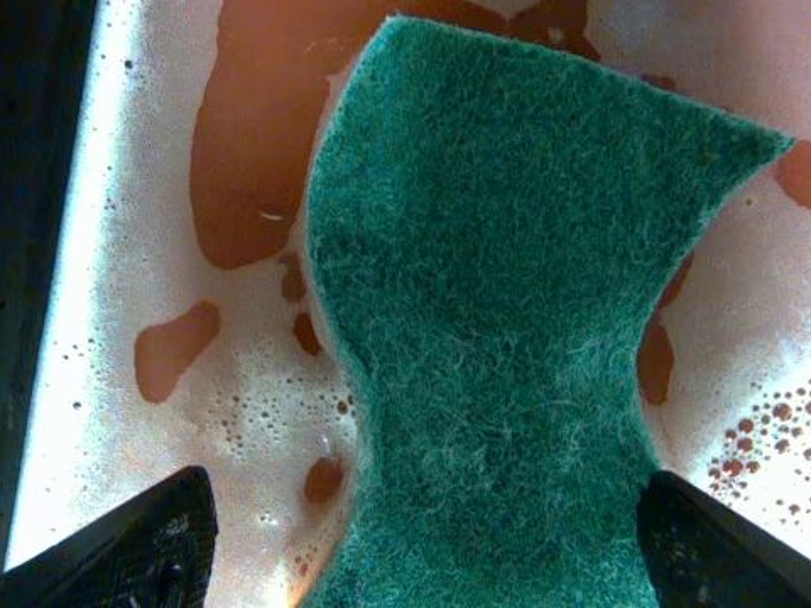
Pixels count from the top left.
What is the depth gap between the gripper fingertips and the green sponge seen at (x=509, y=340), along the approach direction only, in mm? 8
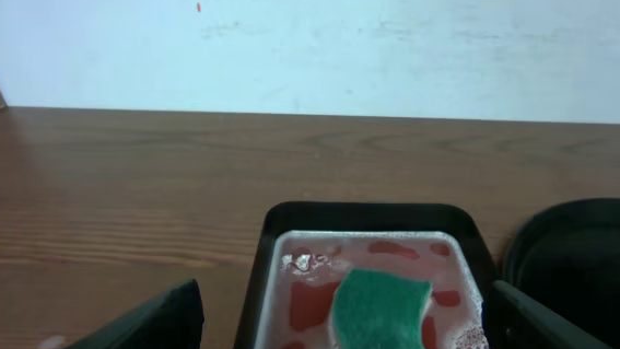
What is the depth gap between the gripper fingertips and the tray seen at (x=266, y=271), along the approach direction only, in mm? 156
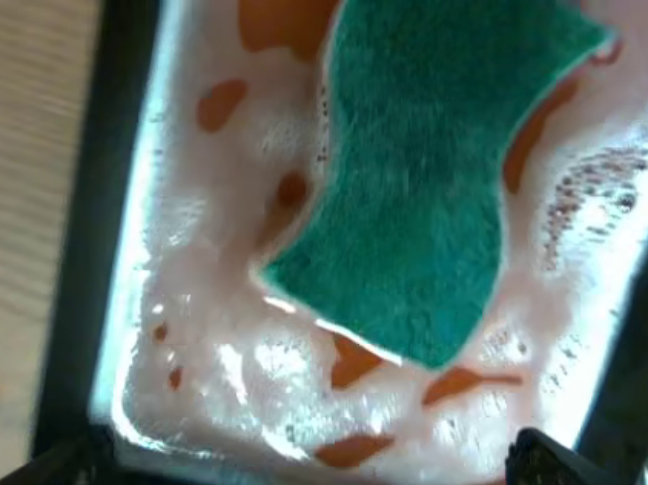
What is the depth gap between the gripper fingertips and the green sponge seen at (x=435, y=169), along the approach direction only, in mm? 73
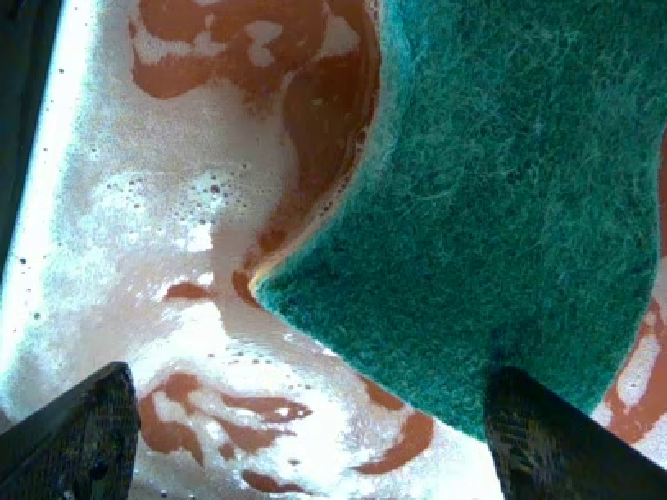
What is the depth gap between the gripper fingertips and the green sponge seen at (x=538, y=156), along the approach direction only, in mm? 16
